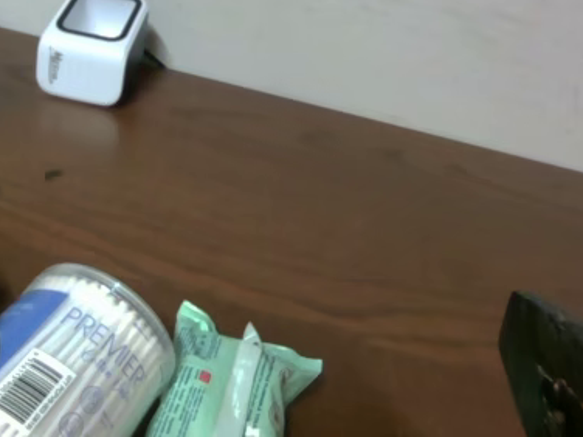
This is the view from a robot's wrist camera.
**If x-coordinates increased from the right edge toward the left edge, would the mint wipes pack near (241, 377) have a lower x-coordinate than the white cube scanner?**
Yes.

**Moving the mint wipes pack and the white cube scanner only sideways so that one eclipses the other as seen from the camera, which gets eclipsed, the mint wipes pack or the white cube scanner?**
The white cube scanner.

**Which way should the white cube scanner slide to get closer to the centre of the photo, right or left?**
Right.

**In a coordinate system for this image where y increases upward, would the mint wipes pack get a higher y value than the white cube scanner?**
No.

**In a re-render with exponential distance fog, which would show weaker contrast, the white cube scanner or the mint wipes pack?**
The white cube scanner.

